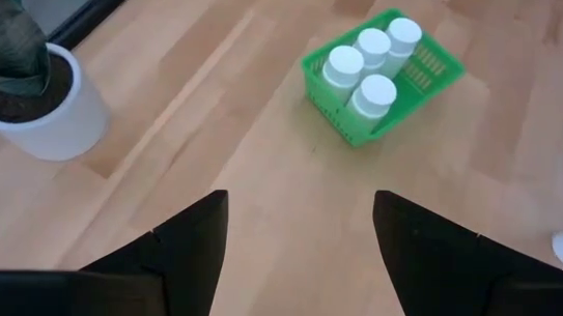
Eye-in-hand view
### Teleop here, how wide is the bottle located at (343, 65) so I can set the jaws (cm)? Number only.
3.8

### Nearer to camera: the white pot located at (60, 136), or the basket?
white pot

### Give me the width of the cap located at (405, 33), please. Answer in cm. Number only.
3.5

### I want to know how far the cap located at (405, 33) is from the camera. Answer in cm. Number only.
36.2

